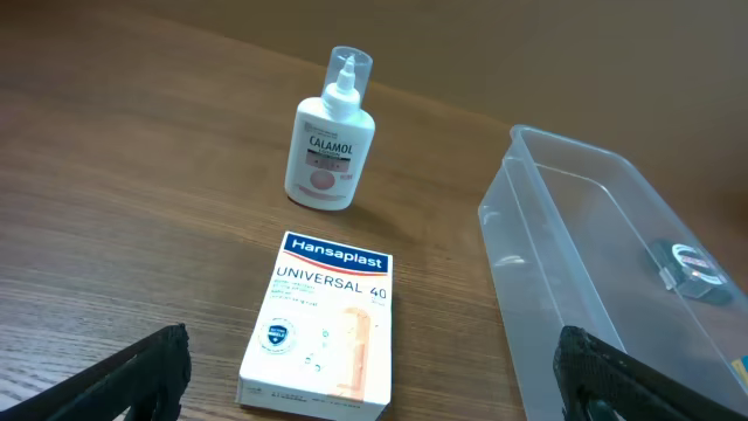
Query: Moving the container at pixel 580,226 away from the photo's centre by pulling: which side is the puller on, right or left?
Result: right
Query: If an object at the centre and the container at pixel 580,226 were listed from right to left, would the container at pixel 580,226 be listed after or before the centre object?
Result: before
